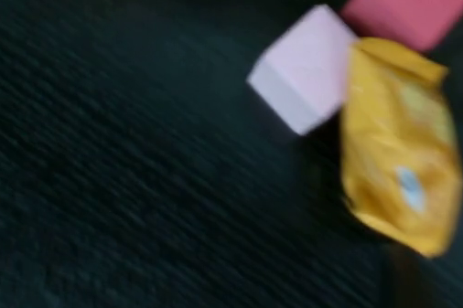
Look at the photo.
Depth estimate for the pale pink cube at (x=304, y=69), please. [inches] 9 in.
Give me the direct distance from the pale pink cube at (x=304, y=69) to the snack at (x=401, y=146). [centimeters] 5 cm.
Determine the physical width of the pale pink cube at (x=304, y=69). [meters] 0.05 m.
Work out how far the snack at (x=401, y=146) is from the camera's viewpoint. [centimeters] 22 cm.
